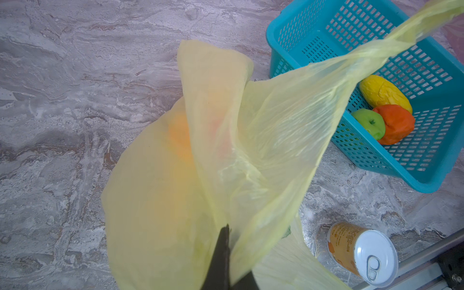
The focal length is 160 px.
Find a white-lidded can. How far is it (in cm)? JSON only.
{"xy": [361, 249], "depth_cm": 25.5}
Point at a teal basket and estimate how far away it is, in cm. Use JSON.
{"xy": [318, 29], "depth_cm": 40.9}
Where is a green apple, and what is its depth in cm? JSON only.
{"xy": [369, 119], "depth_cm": 29.4}
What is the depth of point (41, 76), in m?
0.313
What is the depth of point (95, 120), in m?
0.307
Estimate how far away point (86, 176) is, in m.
0.285
